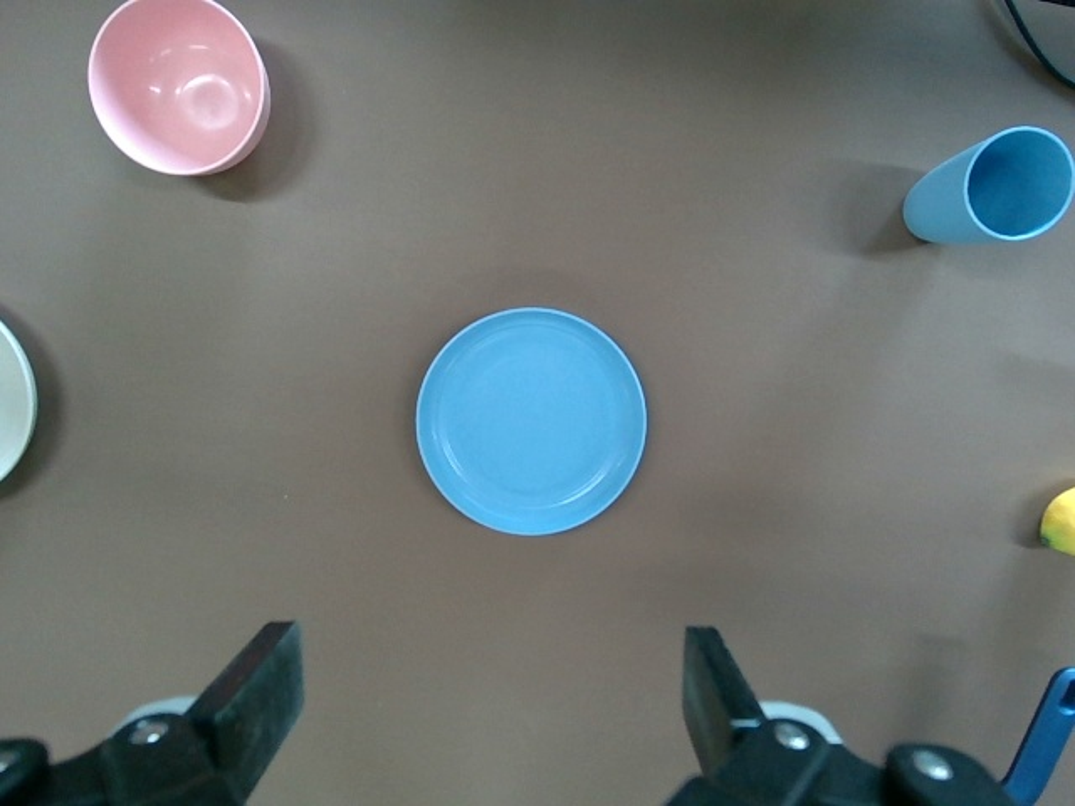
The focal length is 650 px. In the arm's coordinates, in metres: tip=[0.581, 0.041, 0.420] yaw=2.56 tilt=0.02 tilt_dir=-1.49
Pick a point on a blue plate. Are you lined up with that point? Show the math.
Blue plate: at (531, 403)
Where the gripper would land: (531, 425)
Gap right in the picture ~ 0.000 m
Gap up in the picture ~ 0.019 m
Picture right, in the arm's axes = (cos(yaw), sin(yaw)) = (cos(2.56), sin(2.56)) = (-0.836, 0.549)
Picture up, in the arm's axes = (-sin(yaw), cos(yaw)) = (-0.549, -0.836)
Move = gap right * picture right + gap up * picture up = 0.000 * (-0.836, 0.549) + 0.019 * (-0.549, -0.836) = (-0.010, -0.016) m
Goal = tip + move = (0.581, 0.041) + (-0.010, -0.016) = (0.571, 0.025) m
Distance to move = sqrt((-0.010)**2 + (-0.016)**2) = 0.019 m
Lined up (within 0.02 m)? 0.019 < 0.02, so yes
